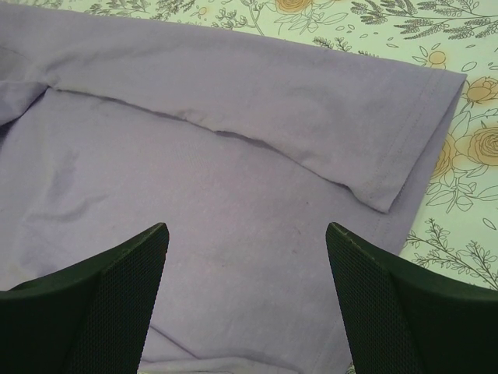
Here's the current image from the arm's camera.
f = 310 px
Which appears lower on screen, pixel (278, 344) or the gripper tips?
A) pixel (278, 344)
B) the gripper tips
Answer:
A
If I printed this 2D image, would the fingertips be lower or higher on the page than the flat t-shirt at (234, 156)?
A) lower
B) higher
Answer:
A
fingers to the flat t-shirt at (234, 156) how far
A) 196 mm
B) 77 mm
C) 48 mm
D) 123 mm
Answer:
D
